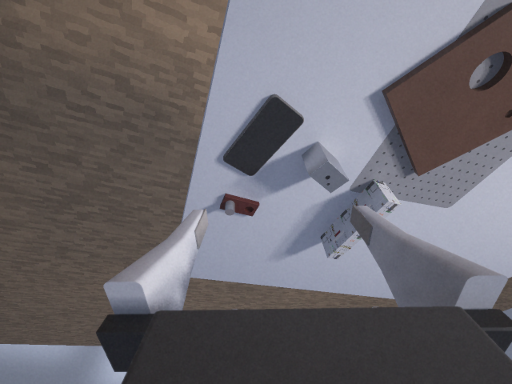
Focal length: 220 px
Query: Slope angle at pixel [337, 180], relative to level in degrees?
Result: 0°.
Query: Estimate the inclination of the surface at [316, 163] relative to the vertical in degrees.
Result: 1°.
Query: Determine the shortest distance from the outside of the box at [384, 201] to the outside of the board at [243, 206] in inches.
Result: 8 in.
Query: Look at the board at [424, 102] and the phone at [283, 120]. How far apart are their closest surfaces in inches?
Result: 5 in.
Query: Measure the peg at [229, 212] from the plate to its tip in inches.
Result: 1 in.
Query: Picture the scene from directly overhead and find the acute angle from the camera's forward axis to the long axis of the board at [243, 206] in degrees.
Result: 63°.
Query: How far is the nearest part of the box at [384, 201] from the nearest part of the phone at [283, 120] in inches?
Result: 8 in.
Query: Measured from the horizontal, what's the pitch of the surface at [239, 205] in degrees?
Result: 1°.
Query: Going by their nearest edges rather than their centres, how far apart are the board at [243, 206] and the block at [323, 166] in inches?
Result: 5 in.
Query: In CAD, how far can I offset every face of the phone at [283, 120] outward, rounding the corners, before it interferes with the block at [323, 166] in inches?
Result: 2 in.
